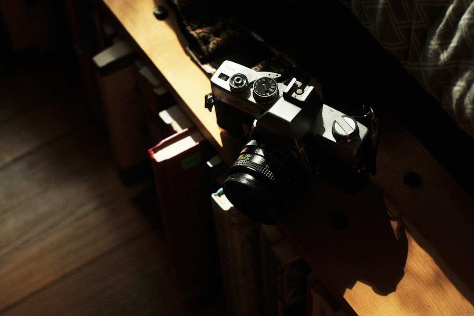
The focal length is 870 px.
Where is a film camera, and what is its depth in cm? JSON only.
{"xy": [285, 140], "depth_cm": 69.3}
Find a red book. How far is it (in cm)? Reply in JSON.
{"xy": [187, 206], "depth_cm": 85.8}
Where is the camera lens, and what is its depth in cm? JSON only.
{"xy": [263, 181], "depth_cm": 68.4}
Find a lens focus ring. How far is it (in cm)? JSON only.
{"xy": [255, 168], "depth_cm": 68.5}
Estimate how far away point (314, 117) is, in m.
0.690
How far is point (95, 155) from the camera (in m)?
1.072
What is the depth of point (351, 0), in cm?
73.4
